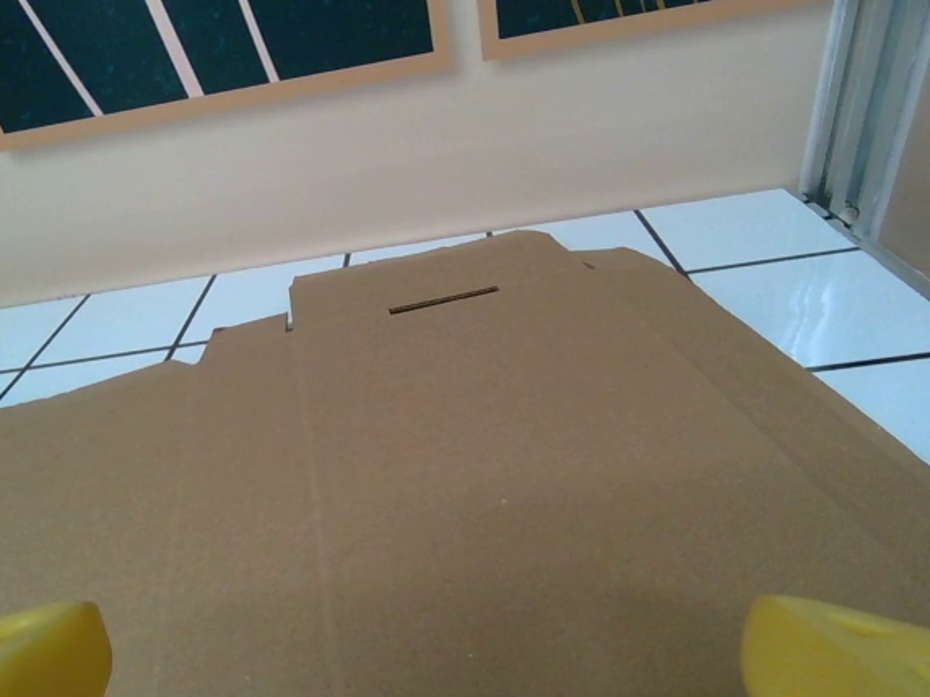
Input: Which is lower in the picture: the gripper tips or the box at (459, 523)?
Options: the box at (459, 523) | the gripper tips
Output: the gripper tips
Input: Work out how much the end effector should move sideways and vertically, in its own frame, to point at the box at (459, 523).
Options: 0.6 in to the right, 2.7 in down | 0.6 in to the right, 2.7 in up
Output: 0.6 in to the right, 2.7 in down
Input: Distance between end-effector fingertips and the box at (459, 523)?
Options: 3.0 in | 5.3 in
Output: 5.3 in
